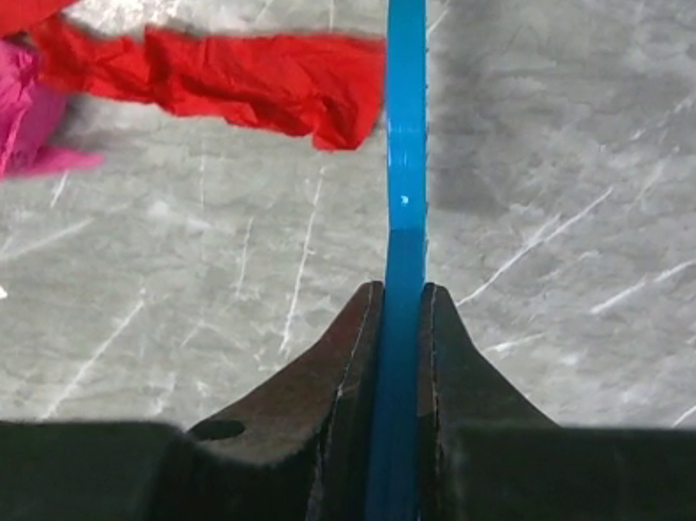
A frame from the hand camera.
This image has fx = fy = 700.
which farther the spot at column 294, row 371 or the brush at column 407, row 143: the brush at column 407, row 143
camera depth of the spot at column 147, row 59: 23 cm
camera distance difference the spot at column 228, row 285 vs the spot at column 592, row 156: 4 cm
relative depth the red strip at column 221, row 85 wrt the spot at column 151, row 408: -9 cm
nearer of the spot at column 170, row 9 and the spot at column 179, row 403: the spot at column 170, row 9
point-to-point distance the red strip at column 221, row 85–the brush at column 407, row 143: 12 cm
